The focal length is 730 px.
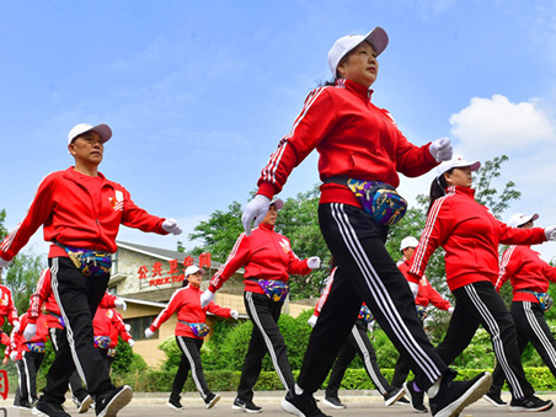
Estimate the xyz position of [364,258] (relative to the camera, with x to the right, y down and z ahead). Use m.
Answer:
(0.51, 0.30, 4.36)

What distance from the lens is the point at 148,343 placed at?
33623mm

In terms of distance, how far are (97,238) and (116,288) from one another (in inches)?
1664

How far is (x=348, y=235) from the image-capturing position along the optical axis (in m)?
4.40

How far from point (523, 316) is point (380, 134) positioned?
4.69 m

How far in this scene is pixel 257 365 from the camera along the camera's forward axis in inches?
347

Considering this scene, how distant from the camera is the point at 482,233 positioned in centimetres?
688

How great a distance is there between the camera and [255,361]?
28.6ft

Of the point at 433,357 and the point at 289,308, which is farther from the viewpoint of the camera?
the point at 289,308

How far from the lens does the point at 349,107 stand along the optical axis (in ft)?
15.4

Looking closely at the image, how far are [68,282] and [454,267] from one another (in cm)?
344

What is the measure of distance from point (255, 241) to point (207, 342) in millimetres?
17656

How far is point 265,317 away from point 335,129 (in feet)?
13.4

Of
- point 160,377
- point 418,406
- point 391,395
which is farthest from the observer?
point 160,377

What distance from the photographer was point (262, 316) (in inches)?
329

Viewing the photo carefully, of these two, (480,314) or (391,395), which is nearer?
(480,314)

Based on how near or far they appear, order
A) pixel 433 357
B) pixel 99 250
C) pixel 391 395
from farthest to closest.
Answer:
pixel 391 395, pixel 99 250, pixel 433 357

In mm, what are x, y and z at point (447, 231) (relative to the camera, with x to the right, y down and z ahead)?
(1569, 217, 6882)

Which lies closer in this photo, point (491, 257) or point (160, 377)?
point (491, 257)

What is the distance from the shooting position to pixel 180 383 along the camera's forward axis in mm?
11070

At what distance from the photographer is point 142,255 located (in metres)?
46.2

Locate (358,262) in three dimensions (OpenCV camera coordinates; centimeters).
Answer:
(48, 32, 437)

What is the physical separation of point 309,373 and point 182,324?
6.54 metres
